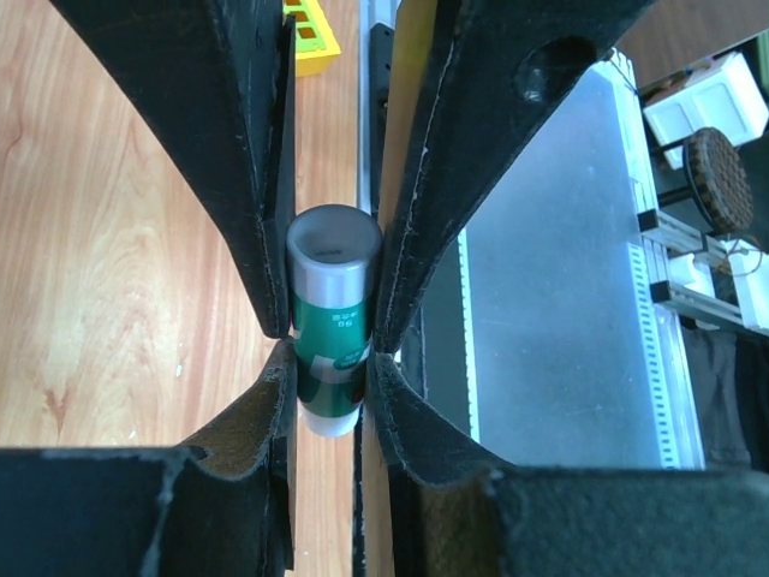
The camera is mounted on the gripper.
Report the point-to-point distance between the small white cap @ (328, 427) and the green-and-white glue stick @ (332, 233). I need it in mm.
65
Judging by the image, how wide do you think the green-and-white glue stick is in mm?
17
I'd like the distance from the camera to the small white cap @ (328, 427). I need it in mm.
146
